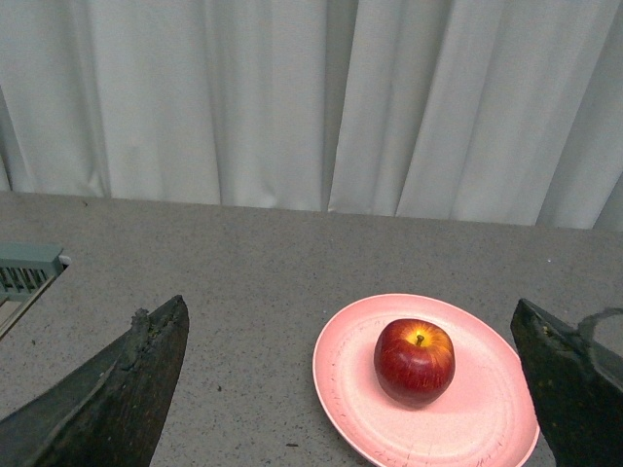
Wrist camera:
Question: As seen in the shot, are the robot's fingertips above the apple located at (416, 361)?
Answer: Yes.

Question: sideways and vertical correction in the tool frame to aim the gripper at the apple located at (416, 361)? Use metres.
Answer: You'd move 0.09 metres to the right and 0.21 metres down.

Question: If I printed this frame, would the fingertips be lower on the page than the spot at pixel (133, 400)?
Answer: No.

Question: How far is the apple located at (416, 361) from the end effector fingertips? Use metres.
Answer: I estimate 0.28 metres.

